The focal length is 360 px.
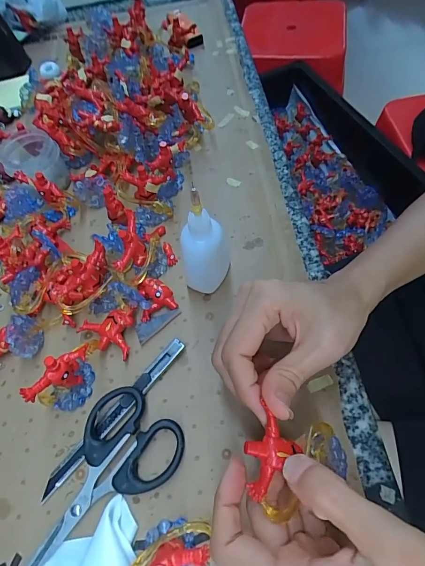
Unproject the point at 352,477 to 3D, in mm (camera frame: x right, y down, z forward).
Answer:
(88, 122, 228)

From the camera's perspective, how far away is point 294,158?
69.2cm

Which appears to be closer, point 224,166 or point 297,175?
point 224,166

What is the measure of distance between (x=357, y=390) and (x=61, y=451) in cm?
21.2

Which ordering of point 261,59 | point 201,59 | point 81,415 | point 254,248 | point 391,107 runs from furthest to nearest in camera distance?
point 261,59 → point 391,107 → point 201,59 → point 254,248 → point 81,415

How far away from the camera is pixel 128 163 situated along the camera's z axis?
1.227 feet

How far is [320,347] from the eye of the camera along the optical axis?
20.9 cm

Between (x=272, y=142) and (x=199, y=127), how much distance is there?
0.265ft

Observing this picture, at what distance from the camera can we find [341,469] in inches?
7.41

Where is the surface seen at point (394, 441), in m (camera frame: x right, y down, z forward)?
(0.188, 0.163, 0.374)

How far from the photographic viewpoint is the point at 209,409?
255mm

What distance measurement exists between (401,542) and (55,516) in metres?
0.202

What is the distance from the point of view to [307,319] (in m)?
0.215

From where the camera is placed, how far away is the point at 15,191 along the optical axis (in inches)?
14.18

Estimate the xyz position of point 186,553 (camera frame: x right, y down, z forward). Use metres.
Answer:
(-0.013, 0.139, 0.187)

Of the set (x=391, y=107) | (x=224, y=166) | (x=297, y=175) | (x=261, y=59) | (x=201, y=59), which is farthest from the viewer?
(x=261, y=59)

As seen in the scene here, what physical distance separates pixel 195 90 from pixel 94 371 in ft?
1.111

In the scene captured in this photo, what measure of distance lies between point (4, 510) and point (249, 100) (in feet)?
1.482

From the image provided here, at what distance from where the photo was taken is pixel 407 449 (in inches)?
14.45

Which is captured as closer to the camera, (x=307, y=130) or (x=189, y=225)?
(x=189, y=225)

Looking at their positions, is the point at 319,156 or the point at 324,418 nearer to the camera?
the point at 324,418

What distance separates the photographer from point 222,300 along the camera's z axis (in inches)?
11.70

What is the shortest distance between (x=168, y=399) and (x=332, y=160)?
0.576 m
